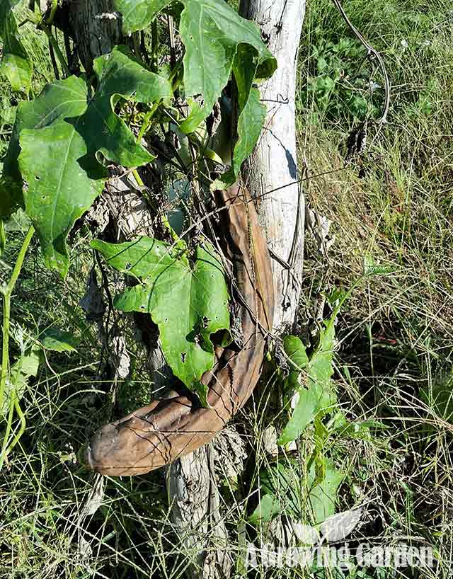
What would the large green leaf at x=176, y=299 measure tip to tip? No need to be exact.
21 cm
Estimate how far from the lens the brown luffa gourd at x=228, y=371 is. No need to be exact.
120 cm
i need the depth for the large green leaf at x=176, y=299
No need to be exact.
113 cm
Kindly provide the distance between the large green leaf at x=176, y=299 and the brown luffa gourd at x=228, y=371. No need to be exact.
13 cm
